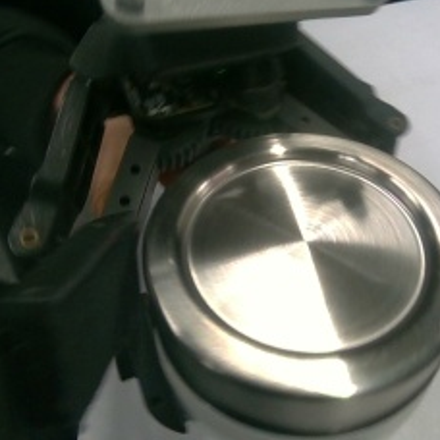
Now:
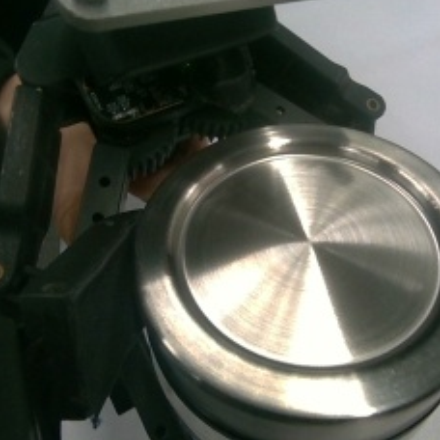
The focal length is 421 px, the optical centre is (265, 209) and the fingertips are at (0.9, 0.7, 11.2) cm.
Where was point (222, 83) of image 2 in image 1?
[251, 91]
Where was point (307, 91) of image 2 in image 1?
[334, 105]
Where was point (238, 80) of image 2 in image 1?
[266, 88]
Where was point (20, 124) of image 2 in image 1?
[68, 111]
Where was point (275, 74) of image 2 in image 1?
[305, 86]
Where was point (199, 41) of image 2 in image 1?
[228, 49]
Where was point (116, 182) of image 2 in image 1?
[145, 171]
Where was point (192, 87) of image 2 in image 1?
[222, 92]
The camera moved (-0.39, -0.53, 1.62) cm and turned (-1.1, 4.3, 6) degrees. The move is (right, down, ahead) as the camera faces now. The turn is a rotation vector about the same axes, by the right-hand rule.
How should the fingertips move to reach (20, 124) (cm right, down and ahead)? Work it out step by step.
In image 1: (68, 111)
Lens distortion: small
Without the rotation = (68, 111) rotated by (1.1, -4.3, -6) degrees = (17, 122)
Parallax in x = 17 − 20 = -3 px, too small to triangulate
Depth by eye ≈ 12.6 cm
Right of the camera = (x − centre x) × depth ÷ focal length = (20 − 265) × 12.6 ÷ 421 = -7.3 cm
Down from the camera = (y − centre y) × depth ÷ focal length = (124 − 209) × 12.6 ÷ 421 = -2.5 cm
From the fingertips = (right, down, depth) − fingertips = (-7.3, -2.5, 12.6) − (0.9, 0.7, 11.2) = (-8.2, -3.2, 1.4) cm
Would closing now pinch that exact spot? no
